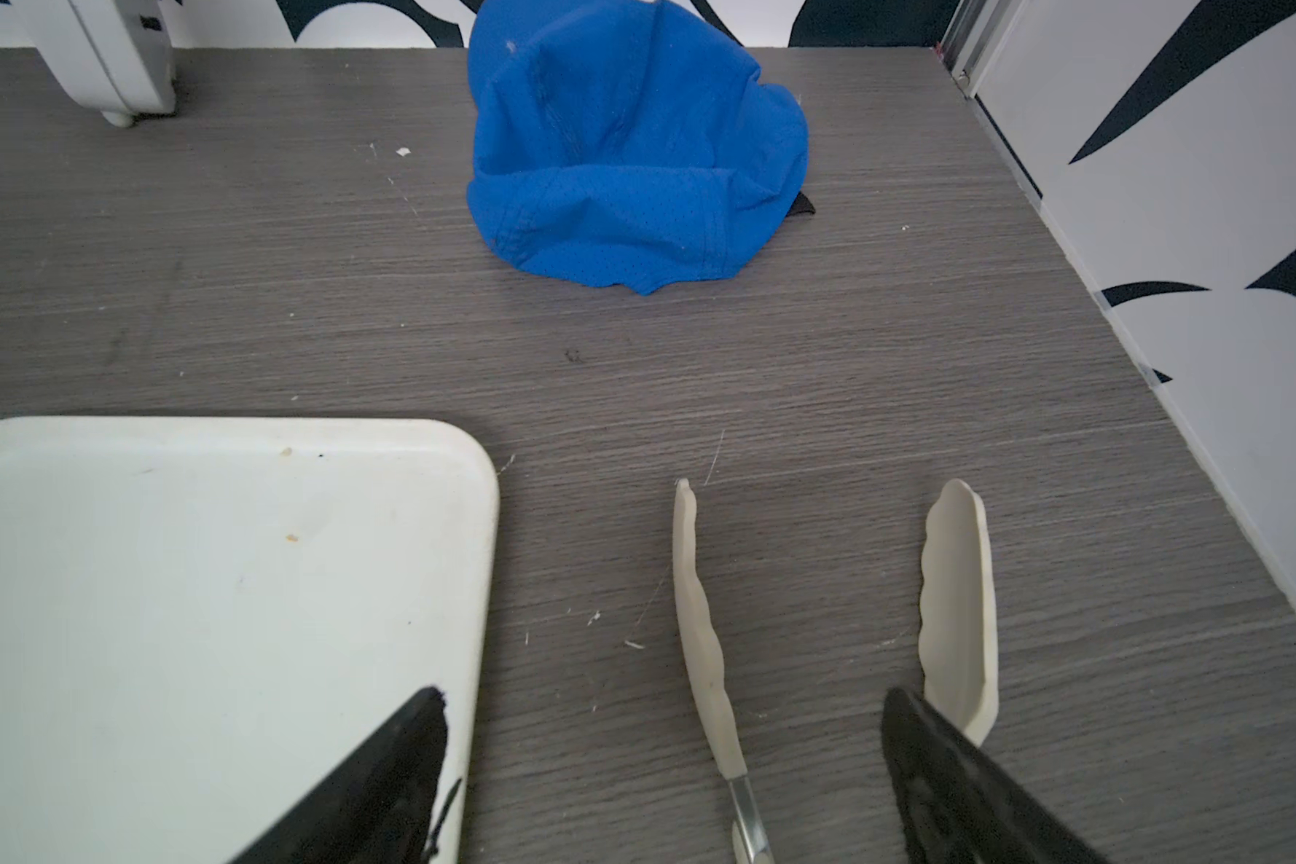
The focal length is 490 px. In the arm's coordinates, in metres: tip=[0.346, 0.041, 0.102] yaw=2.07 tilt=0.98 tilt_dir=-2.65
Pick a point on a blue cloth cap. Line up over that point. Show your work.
Blue cloth cap: pixel (638, 146)
Spot straight below the gripper: (660, 718)
Offset right in the image: about -0.014 m
Offset up in the image: about 0.287 m
Image right, in the arm's axes = (cos(yaw), sin(yaw)) = (cos(2.07), sin(2.07)) = (-0.479, 0.878)
Image up, in the arm's axes = (-sin(yaw), cos(yaw)) = (-0.878, -0.479)
Move = offset right * image right + offset up * image up = -0.014 * (-0.479, 0.878) + 0.287 * (-0.878, -0.479) = (-0.245, -0.150) m
New position = tip + move = (0.346, 0.041) + (-0.245, -0.150) = (0.101, -0.109) m
Distance to move = sqrt((-0.245)^2 + (-0.150)^2) = 0.287 m
Already lined up (within 0.02 m)? 0.287 >= 0.02, so no
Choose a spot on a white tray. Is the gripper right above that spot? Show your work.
White tray: pixel (245, 570)
Spot straight below the gripper: (660, 718)
Offset right in the image: about -0.157 m
Offset up in the image: about 0.047 m
Image right, in the arm's axes = (cos(yaw), sin(yaw)) = (cos(2.07), sin(2.07)) = (-0.479, 0.878)
Image up, in the arm's axes = (-sin(yaw), cos(yaw)) = (-0.878, -0.479)
Move = offset right * image right + offset up * image up = -0.157 * (-0.479, 0.878) + 0.047 * (-0.878, -0.479) = (0.034, -0.160) m
New position = tip + move = (0.346, 0.041) + (0.034, -0.160) = (0.380, -0.119) m
Distance to move = sqrt(0.034^2 + (-0.160)^2) = 0.164 m
Lined up (within 0.02 m)? 0.164 >= 0.02, so no
